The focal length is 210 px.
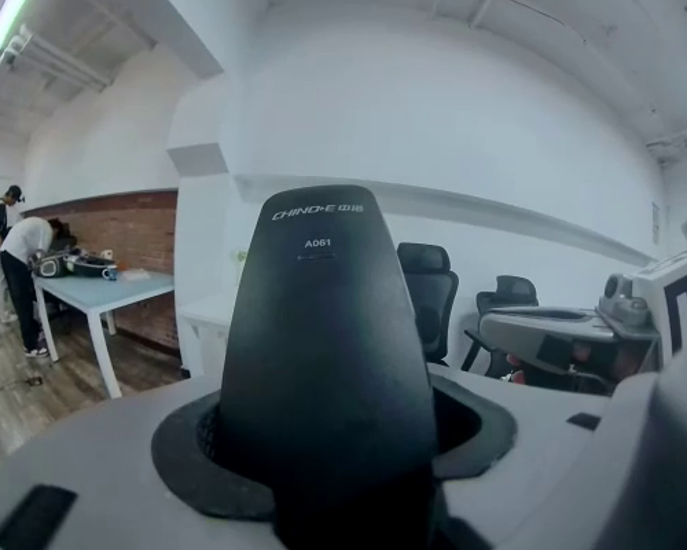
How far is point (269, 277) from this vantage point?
0.09 metres

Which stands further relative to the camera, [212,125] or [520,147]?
[520,147]

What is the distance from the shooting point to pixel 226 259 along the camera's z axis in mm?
1147

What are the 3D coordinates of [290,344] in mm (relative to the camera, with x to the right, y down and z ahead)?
(-19, 26, 73)

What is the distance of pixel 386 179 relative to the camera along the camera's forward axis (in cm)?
107.2

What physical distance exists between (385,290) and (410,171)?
119.7cm

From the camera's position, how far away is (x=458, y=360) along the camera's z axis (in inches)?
54.10

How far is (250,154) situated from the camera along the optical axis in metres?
1.05

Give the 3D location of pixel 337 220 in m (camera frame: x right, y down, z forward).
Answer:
(-0.003, -0.027, 0.099)

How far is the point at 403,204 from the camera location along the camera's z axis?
1.24 m

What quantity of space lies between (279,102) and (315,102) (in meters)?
0.23

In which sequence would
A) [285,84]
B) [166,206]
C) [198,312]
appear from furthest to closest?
[166,206]
[285,84]
[198,312]

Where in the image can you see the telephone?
(623,307)

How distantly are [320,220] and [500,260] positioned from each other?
5.363 feet

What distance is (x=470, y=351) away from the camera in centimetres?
99.1

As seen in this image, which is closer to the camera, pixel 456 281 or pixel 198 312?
pixel 198 312

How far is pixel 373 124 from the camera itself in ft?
3.33

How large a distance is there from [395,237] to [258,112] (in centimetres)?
116.7
